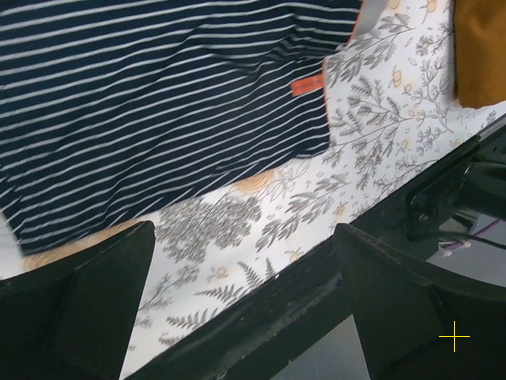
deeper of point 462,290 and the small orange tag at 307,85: The small orange tag at 307,85.
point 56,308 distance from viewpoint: 7.4 cm.
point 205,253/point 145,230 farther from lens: Point 205,253.
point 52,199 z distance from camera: 17.6 cm.
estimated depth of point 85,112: 17.5 cm.
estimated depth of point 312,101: 23.7 cm.
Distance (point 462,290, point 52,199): 19.3 cm.
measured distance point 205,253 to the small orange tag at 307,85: 15.0 cm.
